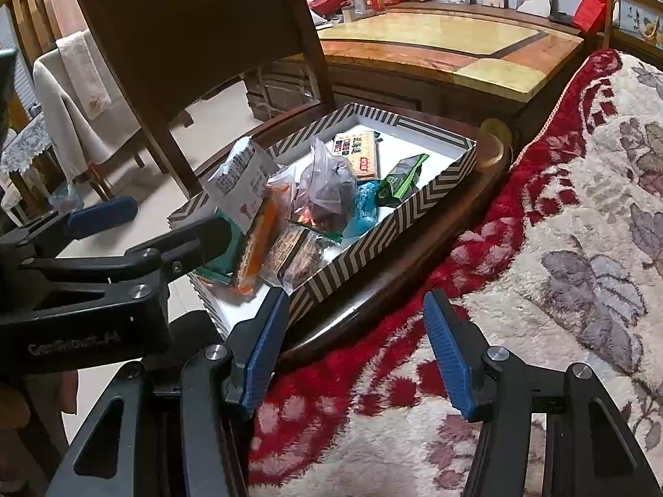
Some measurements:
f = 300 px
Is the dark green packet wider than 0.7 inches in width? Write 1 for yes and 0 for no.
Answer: 1
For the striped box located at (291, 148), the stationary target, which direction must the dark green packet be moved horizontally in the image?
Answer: Left
